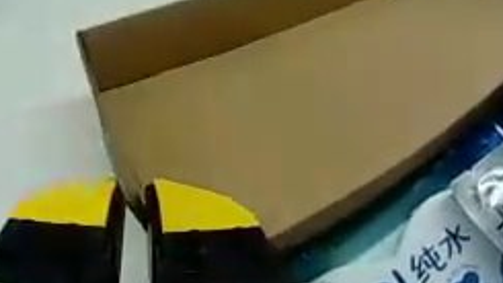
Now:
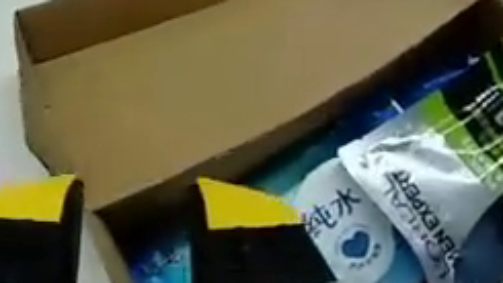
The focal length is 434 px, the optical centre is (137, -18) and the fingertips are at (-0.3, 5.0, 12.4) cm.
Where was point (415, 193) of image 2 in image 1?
out of view
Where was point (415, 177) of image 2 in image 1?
out of view
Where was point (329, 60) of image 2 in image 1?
[439, 83]
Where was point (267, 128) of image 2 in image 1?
[392, 163]
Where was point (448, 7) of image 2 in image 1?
out of view
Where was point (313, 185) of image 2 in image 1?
[420, 224]
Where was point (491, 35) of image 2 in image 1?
out of view
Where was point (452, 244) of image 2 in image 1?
out of view
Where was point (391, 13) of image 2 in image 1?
[489, 32]
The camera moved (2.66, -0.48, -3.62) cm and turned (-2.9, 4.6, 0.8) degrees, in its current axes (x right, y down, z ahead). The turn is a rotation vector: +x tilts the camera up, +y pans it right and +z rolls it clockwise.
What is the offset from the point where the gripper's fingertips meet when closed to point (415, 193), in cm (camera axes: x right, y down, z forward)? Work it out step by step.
In image 1: out of view, so can't triangulate
Depth by eye ≈ 16.4 cm
Right of the camera ≈ 13.8 cm
Down from the camera ≈ 10.5 cm
From the fingertips = (right, down, depth) - fingertips = (13.8, 10.5, 16.4) - (-0.3, 5.0, 12.4) = (14.1, 5.5, 4.0) cm
Would closing now pinch that exact spot? no
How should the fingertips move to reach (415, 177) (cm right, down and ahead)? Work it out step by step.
In image 1: out of view, so can't triangulate
Depth by eye ≈ 17.0 cm
Right of the camera ≈ 14.1 cm
Down from the camera ≈ 9.9 cm
From the fingertips = (right, down, depth) - fingertips = (14.1, 9.9, 17.0) - (-0.3, 5.0, 12.4) = (14.4, 4.9, 4.6) cm
Would closing now pinch that exact spot? no
